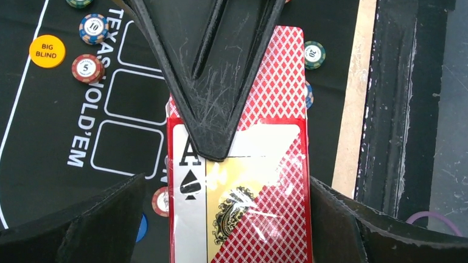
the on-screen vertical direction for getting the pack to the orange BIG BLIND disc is up
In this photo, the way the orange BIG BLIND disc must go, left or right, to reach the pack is right.
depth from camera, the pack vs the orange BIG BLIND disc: closer
